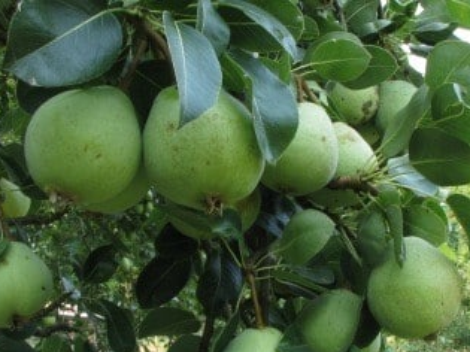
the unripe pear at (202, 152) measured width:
6.5cm
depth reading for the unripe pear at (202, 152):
58.8cm
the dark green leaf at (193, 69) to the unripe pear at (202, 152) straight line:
5.7cm
